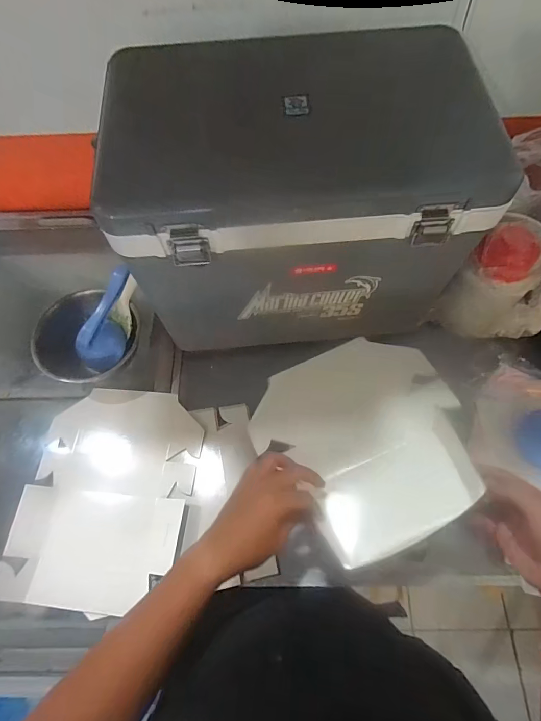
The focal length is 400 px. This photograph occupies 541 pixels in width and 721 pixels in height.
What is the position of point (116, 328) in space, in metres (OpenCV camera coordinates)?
(-0.291, -0.060, 0.752)

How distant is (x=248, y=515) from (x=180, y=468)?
29.2 centimetres

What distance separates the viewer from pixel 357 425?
55.5 cm

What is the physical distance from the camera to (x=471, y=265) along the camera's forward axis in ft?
1.992

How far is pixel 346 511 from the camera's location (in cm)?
52.2

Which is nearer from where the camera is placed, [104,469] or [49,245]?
[104,469]

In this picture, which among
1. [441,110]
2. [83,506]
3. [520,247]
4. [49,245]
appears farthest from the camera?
[49,245]

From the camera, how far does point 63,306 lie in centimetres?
73.0

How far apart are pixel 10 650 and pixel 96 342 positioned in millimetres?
490

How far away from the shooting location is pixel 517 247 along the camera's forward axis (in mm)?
578

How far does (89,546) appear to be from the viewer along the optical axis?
0.641 meters

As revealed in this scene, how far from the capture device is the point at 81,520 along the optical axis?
2.157 feet

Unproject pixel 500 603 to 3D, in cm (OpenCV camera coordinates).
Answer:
(64.2, 67.9, 110.9)

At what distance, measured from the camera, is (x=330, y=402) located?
571 millimetres

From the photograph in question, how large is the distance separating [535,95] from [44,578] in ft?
4.109

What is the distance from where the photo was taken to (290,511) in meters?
0.439

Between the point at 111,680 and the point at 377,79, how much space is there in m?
0.717

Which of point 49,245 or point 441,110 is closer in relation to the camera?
point 441,110

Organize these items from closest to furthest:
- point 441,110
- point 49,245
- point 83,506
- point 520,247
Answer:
point 441,110
point 520,247
point 83,506
point 49,245

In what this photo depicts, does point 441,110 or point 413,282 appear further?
point 413,282

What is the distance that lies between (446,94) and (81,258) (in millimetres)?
869

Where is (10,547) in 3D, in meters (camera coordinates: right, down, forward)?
(-0.406, 0.292, 0.621)

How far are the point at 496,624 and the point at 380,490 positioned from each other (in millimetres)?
946
